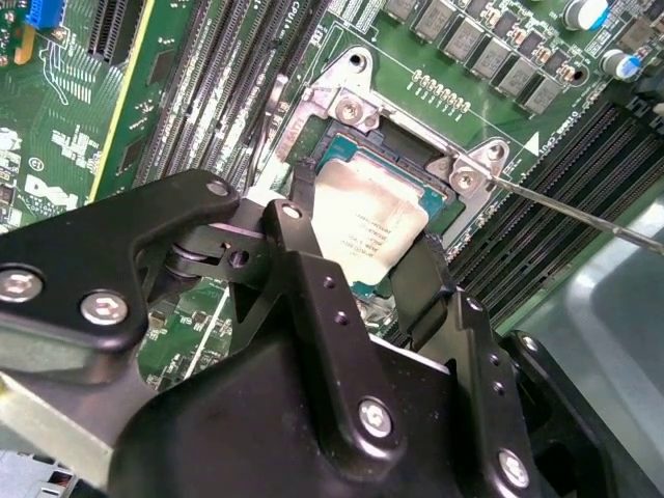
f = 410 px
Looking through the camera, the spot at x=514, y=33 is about 12.1 centimetres away.
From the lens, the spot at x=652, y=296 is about 13.9 centimetres away.
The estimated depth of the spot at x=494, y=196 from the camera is 15.0 centimetres.
